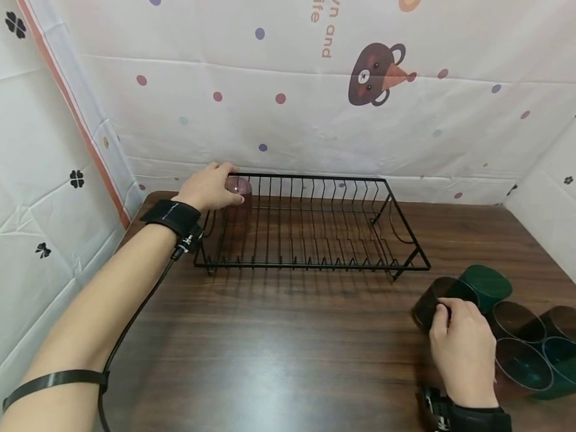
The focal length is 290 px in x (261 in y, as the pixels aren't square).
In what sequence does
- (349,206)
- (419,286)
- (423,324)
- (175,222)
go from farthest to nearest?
(349,206)
(419,286)
(423,324)
(175,222)

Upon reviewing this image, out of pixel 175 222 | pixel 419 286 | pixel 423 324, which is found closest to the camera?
pixel 175 222

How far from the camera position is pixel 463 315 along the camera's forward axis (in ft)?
1.336

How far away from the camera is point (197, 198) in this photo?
1.533 ft

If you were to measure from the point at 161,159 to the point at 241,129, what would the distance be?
22.2 cm

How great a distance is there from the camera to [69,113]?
0.463 metres

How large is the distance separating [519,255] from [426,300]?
33.3 cm

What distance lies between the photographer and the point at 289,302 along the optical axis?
1.863 feet

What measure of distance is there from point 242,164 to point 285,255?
269 millimetres

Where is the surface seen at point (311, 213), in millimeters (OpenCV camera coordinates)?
(54, -8, 691)

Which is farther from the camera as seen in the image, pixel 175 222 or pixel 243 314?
pixel 243 314

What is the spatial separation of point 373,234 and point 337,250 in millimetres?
103

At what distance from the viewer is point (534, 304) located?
1.958 feet

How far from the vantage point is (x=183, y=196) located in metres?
0.471

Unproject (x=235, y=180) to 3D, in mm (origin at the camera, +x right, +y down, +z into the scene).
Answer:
(-119, -87, 647)

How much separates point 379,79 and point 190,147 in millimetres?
422

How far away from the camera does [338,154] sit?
2.206 feet

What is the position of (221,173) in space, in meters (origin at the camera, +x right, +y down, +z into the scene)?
(-0.123, -0.087, 0.528)

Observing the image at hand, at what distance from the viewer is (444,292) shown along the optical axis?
0.588 m

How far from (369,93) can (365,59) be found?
70 millimetres

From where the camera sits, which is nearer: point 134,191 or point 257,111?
point 257,111

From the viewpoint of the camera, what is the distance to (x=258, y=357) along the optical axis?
1.585 feet
